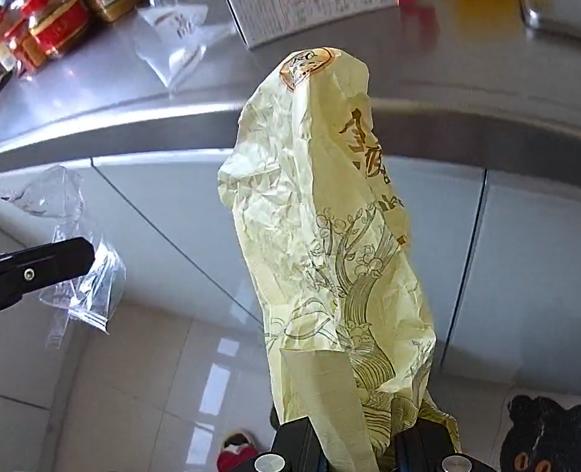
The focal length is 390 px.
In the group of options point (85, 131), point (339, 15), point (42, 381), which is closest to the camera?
point (339, 15)

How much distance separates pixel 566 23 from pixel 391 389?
0.244 meters

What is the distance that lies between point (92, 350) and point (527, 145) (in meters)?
1.387

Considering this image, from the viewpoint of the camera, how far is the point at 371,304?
0.291ft

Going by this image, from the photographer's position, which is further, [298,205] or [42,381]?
[42,381]

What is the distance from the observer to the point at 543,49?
173mm

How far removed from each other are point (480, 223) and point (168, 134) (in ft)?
0.760

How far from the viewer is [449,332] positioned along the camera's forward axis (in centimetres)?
51.0

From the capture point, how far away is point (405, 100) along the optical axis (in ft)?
0.564

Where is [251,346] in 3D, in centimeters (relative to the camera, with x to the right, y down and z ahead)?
(-10.9, 29.3, 100.3)

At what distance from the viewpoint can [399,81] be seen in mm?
181

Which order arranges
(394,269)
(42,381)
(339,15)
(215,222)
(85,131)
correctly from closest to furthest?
(394,269) → (339,15) → (85,131) → (215,222) → (42,381)

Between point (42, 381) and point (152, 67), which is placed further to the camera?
point (42, 381)

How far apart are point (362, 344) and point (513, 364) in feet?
2.114

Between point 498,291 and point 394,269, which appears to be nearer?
point 394,269

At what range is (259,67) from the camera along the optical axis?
224mm

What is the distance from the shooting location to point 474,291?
1.202 ft

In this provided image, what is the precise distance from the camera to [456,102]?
6.42 inches

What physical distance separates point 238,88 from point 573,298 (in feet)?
1.169

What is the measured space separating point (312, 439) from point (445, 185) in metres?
0.208

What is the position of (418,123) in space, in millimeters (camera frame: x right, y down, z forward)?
(59, -56, 174)

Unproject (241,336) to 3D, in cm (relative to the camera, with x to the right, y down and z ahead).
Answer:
(-13.8, 27.1, 102.6)

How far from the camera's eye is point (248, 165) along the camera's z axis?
11.8 cm
